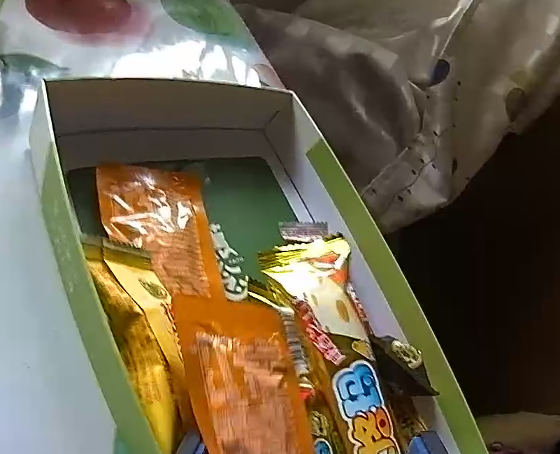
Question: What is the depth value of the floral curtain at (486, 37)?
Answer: 0.499 meters

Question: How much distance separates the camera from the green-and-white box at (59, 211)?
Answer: 0.141 meters

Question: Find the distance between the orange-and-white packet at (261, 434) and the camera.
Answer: 0.119 meters

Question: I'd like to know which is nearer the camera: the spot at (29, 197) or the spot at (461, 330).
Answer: the spot at (29, 197)

